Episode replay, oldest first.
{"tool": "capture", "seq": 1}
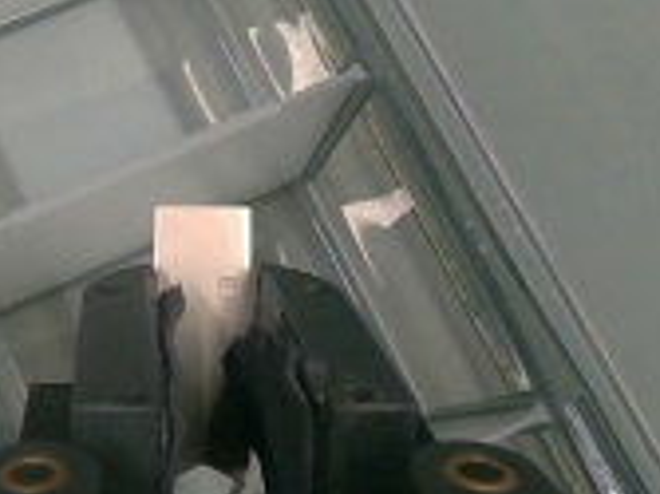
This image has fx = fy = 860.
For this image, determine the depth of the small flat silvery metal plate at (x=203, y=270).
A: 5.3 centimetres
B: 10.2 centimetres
B: 10.2 centimetres

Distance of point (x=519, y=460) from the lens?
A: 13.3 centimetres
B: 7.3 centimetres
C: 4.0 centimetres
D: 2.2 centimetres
B: 7.3 centimetres

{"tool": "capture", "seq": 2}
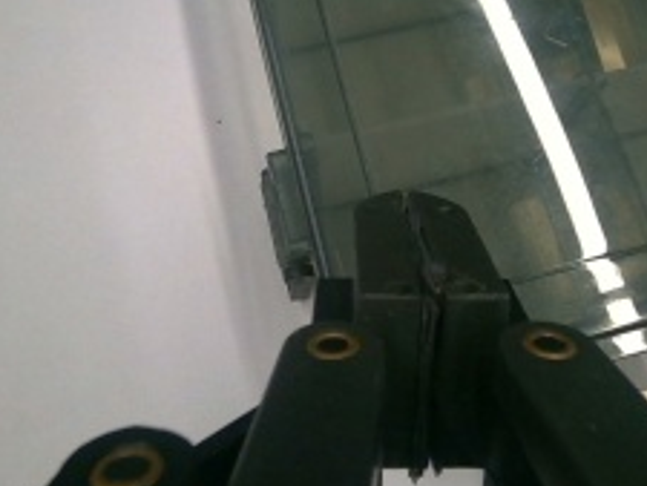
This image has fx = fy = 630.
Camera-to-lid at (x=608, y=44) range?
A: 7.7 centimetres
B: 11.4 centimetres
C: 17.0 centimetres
C: 17.0 centimetres

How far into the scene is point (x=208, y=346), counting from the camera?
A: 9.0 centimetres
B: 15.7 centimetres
B: 15.7 centimetres

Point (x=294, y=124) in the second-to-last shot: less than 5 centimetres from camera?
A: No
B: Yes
A: No

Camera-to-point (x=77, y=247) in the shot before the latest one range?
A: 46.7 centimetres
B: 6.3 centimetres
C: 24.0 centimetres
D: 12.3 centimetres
D: 12.3 centimetres

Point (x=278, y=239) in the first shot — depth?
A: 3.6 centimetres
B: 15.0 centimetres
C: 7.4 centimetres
B: 15.0 centimetres

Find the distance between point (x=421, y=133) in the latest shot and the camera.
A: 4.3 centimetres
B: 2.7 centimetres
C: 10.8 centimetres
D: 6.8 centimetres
C: 10.8 centimetres

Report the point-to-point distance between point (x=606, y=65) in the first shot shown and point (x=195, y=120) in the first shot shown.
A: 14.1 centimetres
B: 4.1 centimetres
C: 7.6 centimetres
C: 7.6 centimetres

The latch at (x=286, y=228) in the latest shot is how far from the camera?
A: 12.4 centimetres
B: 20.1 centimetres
A: 12.4 centimetres

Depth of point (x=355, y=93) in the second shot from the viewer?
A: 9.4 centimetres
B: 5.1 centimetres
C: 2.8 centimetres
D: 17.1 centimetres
D: 17.1 centimetres

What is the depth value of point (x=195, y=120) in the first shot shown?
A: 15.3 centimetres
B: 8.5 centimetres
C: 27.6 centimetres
A: 15.3 centimetres

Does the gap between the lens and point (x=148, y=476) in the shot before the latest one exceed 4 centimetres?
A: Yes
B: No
A: Yes

